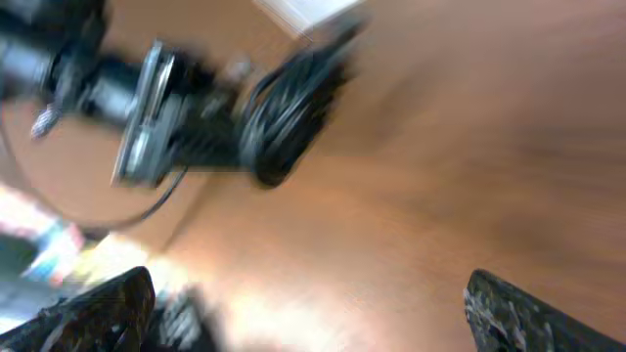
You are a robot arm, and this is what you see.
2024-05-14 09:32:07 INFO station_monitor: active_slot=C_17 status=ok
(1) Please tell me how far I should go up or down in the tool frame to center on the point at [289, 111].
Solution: up: 26 mm
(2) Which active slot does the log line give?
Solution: The active slot is C_17.
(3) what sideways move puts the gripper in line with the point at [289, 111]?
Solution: left: 13 mm
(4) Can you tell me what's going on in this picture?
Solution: It's a blurry, tilted view of a brown, wood-like surface with a dark mechanical-looking object and a cable at the upper left, and two dark gripper fingertips at the bottom edge.
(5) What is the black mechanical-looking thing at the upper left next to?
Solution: It is next to a brown surface.
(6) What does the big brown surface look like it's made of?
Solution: It looks like it's made of wood.
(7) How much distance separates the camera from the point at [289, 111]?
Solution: 190 mm
